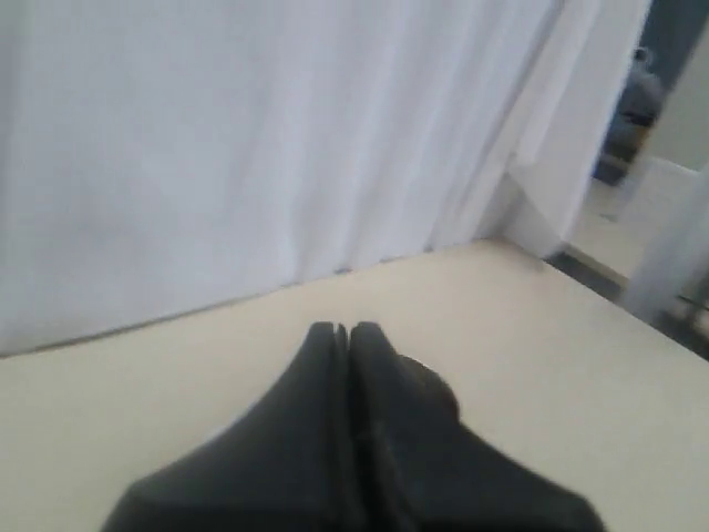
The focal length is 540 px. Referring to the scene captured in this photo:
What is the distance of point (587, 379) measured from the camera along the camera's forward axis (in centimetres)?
72.7

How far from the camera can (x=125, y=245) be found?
44.8cm

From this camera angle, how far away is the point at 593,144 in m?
0.900

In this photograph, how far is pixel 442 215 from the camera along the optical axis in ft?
2.915

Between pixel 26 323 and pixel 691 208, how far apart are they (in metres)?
1.152

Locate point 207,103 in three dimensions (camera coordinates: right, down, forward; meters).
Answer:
(-0.114, -0.109, 0.433)

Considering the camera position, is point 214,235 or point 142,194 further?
point 214,235

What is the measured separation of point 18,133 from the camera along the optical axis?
0.340m

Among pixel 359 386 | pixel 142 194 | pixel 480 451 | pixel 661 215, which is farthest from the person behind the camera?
pixel 661 215

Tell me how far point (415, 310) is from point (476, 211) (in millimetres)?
328

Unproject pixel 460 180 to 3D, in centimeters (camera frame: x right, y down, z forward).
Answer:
(17.1, -9.7, 86.6)

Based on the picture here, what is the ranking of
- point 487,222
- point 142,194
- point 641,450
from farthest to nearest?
point 487,222
point 641,450
point 142,194

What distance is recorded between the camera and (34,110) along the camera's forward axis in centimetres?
34.0

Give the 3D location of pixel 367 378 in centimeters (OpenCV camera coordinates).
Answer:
(0.2, 2.3, 9.0)

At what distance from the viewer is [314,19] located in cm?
46.7

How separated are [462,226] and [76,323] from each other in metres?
0.681

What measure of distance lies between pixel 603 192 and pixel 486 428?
6.096ft

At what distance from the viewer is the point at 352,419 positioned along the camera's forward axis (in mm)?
99

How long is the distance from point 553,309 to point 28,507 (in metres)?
0.772

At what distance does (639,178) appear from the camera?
169.8cm

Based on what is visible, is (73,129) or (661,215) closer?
(73,129)

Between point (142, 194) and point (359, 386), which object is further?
point (142, 194)

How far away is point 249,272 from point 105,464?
0.813 ft
